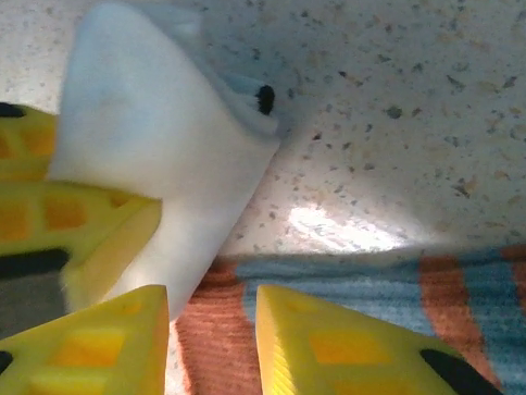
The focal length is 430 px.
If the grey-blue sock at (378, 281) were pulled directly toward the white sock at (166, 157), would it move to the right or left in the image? left
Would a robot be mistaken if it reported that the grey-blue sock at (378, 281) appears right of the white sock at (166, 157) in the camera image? no
